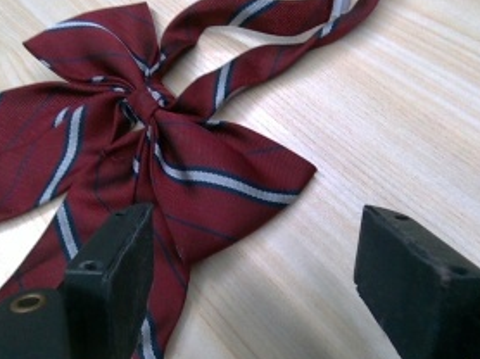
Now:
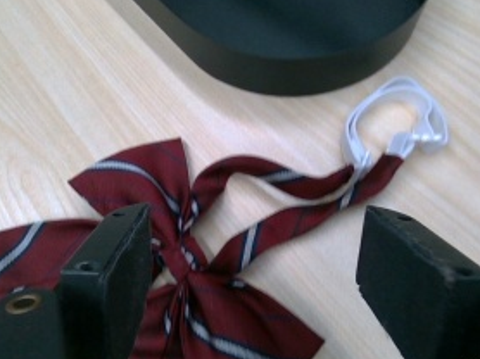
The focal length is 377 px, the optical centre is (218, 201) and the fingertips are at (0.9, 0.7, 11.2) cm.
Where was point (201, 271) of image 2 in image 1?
[170, 108]
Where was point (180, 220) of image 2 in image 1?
[146, 67]
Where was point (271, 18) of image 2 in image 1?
out of view
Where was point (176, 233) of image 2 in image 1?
[142, 77]
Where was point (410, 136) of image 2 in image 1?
out of view
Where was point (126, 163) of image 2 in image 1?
[87, 21]
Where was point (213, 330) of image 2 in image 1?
[186, 163]
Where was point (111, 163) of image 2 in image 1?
[70, 23]
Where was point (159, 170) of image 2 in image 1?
[124, 29]
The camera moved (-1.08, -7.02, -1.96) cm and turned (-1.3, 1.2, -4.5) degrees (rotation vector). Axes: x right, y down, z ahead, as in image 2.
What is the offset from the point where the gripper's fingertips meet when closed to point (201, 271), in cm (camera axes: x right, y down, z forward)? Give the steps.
Same point in image 1: (170, 108)
Lens distortion: small
Corrected for the turn = (170, 108) rotated by (1.3, -1.2, 4.5) degrees = (170, 95)
Shift in y = 95 − 271 = -176 px
Pixels from centre = 95 − 201 = -106 px
Depth = (focal length × move down − pixels from centre × move ahead) / shift = (377 × (-7.02) − (-106) × (-1.96)) / (-176) = (-2646.54 − 207.76) / (-176) = -2854.3 / (-176) = 16.2 cm
Right of the camera = (x − centre x) × depth / focal length = (201 − 218) × 16.2 / 377 = -0.7 cm
Down from the camera = (y − centre y) × depth / focal length = (271 − 201) × 16.2 / 377 = 3.0 cm
From the fingertips = (right, down, depth) − fingertips = (-0.7, 3.0, 16.2) − (0.9, 0.7, 11.2) = (-1.6, 2.3, 5.0) cm
Between the fingers? no
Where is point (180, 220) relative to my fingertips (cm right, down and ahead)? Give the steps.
Same point in image 1: (146, 67)
Lens distortion: small
Corrected for the turn = (146, 67) rotated by (1.3, -1.2, 4.5) degrees = (148, 51)
Shift in y = 51 − 220 = -169 px
Pixels from centre = 51 − 201 = -150 px
Depth = (focal length × move down − pixels from centre × move ahead) / shift = (377 × (-7.02) − (-150) × (-1.96)) / (-169) = (-2646.54 − 294) / (-169) = -2940.54 / (-169) = 17.4 cm
Right of the camera = (x − centre x) × depth / focal length = (180 − 218) × 17.4 / 377 = -1.8 cm
Down from the camera = (y − centre y) × depth / focal length = (220 − 201) × 17.4 / 377 = 0.9 cm
From the fingertips = (right, down, depth) − fingertips = (-1.8, 0.9, 17.4) − (0.9, 0.7, 11.2) = (-2.7, 0.2, 6.2) cm
Between the fingers? no
